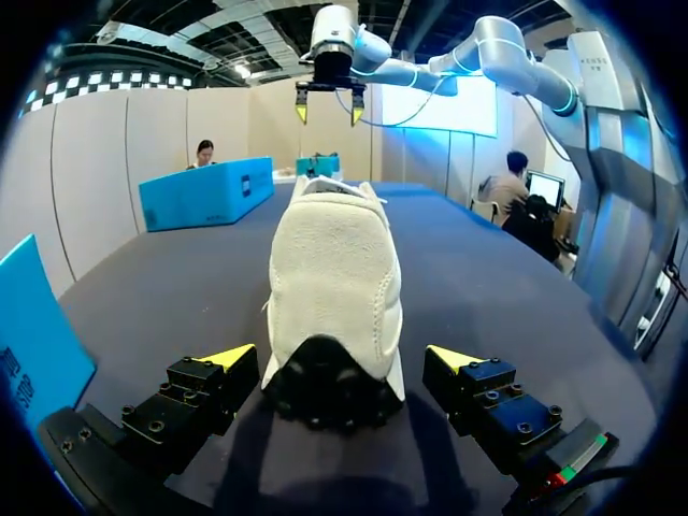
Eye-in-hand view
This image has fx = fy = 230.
> Is the separation between the point at [288, 321] and the camera under 4 cm? Answer yes or no.
No
> Along the viewing direction, how far away is the point at [484, 330]?
Depth: 17.8 cm.
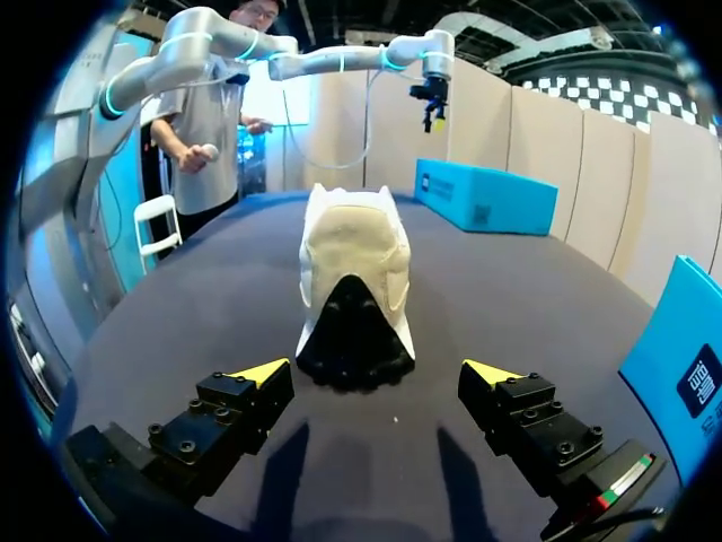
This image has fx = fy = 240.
> Is the separation between the point at [408, 157] and the camera under 90 cm? Answer yes or no.
No
> Along the viewing direction, how far away is the point at [300, 124]?
Depth: 160.1 cm.
